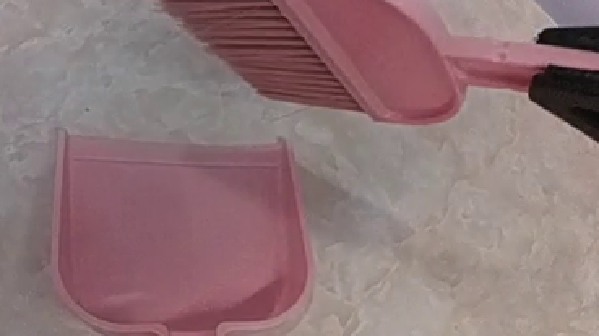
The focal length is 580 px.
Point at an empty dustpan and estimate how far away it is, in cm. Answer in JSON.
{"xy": [177, 242], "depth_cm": 32.4}
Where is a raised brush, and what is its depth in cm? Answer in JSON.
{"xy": [314, 33], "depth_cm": 20.5}
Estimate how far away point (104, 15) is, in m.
0.395
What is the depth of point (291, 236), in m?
0.341
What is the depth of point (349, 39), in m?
0.200
